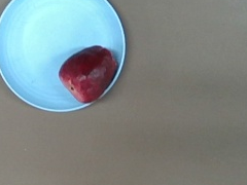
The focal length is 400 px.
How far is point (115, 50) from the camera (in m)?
0.614
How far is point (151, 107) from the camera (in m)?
0.641
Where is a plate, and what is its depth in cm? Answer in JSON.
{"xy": [39, 40], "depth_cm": 62.5}
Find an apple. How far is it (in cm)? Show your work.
Location: (87, 72)
Endpoints: (70, 92), (110, 51)
Size in pixels = √((110 - 70)² + (92 - 51)²) = 57 px
Physical size ≈ 8.5 cm
Distance from the camera = focal length × physical size / size in pixels = 400 × 8.5 / 57 = 59.6 cm
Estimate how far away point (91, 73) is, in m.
0.561
